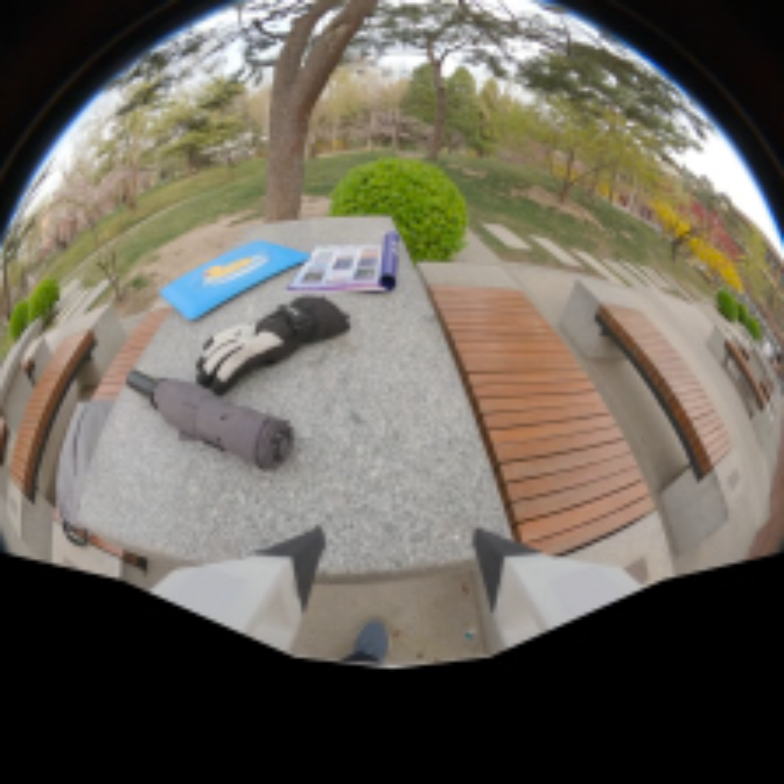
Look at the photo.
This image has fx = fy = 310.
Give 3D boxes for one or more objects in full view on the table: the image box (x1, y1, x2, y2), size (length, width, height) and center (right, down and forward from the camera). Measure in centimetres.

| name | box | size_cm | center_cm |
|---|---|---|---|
| gray folded umbrella | [126, 371, 294, 469] | [32.3, 5.2, 5.8] | [-26.2, 2.4, 32.0] |

